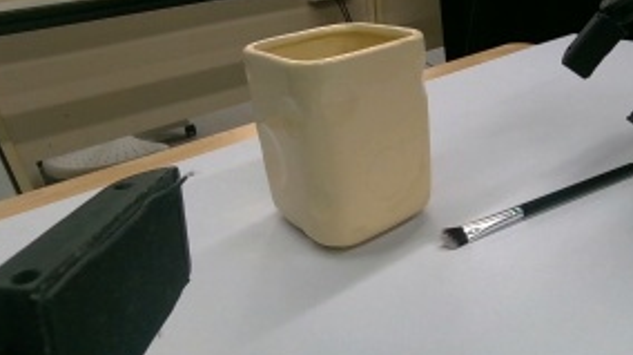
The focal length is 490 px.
- To move the brush at (540, 206) to the centre of the picture, should it be slid left or right? Return JSON.
- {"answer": "left"}
- Looking from the camera, where would a wedge on the brush at (540, 206) stop it from drifting sideways into the cup at (344, 130), right or left? Return JSON.
- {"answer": "left"}
